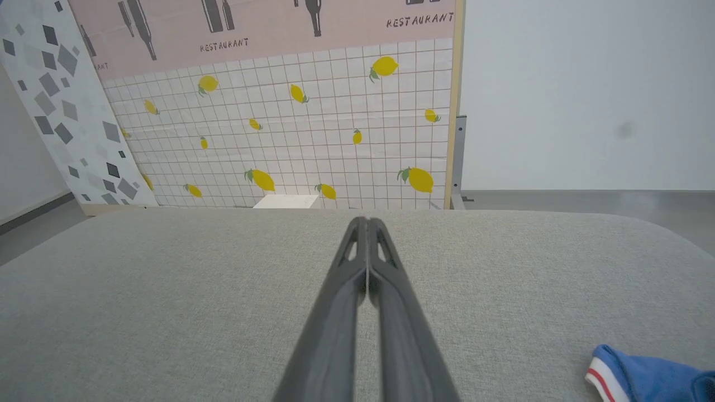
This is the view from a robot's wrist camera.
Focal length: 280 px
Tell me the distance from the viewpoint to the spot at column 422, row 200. 95.1 cm
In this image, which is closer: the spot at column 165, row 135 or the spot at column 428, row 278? the spot at column 428, row 278
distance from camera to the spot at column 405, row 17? 71.7 cm
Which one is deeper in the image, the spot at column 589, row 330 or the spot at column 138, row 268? the spot at column 138, row 268
